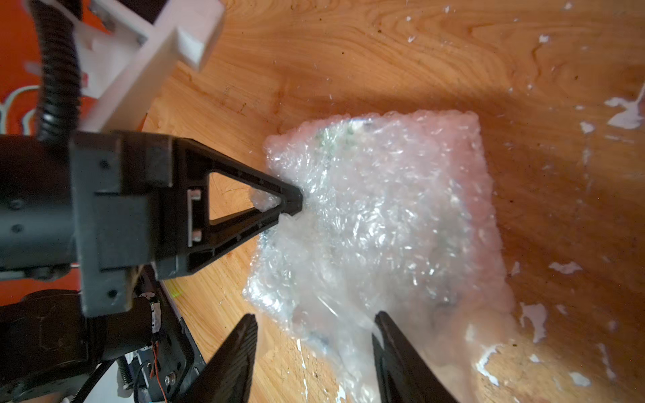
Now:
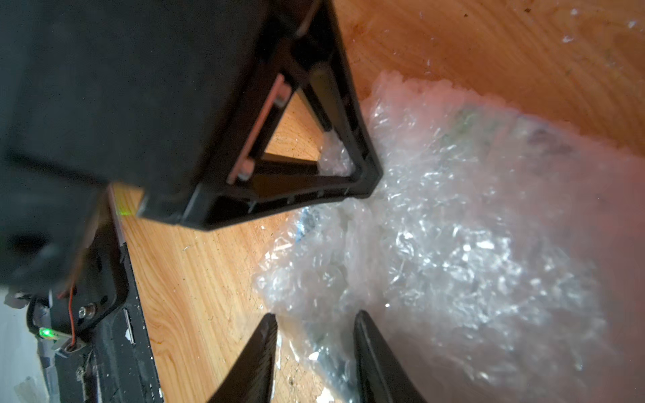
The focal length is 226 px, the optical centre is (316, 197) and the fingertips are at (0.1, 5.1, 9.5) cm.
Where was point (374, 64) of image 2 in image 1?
[297, 114]
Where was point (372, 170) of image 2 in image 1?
[289, 194]
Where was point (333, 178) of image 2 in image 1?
[266, 212]
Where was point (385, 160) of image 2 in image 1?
[297, 183]
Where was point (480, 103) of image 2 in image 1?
[326, 125]
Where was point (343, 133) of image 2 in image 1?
[255, 186]
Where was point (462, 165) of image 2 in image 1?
[339, 166]
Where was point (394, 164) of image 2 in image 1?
[303, 183]
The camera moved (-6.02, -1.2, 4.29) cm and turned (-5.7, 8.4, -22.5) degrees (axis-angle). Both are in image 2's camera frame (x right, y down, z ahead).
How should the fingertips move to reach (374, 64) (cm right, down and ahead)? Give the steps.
Match in image 1: (297, 114)
Lens distortion: small
With the camera's turn undone = (297, 114) rotated by (5.7, -8.4, 22.5) degrees = (302, 79)
Disparity in x = 302 - 374 = -72 px
Pixels from centre = 302 - 316 = -14 px
Depth = (focal length * move right - pixels from centre * move ahead) / disparity = (226 * (-6.02) - (-14) * 4.29) / (-72) = (-1360.52 - (-60.06)) / (-72) = -1300.46 / (-72) = 18.1 cm
Right of the camera: about 4.7 cm
Down from the camera: about -10.0 cm
From the fingertips = (right, down, depth) - fingertips = (4.7, -10.0, 18.1) - (0.1, 5.1, 9.5) = (4.6, -15.1, 8.6) cm
Between the fingers? no
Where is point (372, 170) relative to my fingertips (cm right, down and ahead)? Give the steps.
Match in image 1: (289, 194)
Lens distortion: small
With the camera's turn undone = (289, 194) rotated by (5.7, -8.4, 22.5) degrees = (263, 154)
Disparity in x = 263 - 372 = -109 px
Pixels from centre = 263 - 316 = -53 px
Depth = (focal length * move right - pixels from centre * move ahead) / disparity = (226 * (-6.02) - (-53) * 4.29) / (-109) = (-1360.52 - (-227.37)) / (-109) = -1133.15 / (-109) = 10.4 cm
Right of the camera = (x - centre x) * depth / focal length = (372 - 316) * 10.4 / 226 = 2.6 cm
Down from the camera = (y - centre y) * depth / focal length = (170 - 197) * 10.4 / 226 = -1.2 cm
From the fingertips = (right, down, depth) - fingertips = (2.6, -1.2, 10.4) - (0.1, 5.1, 9.5) = (2.5, -6.3, 0.9) cm
Between the fingers? no
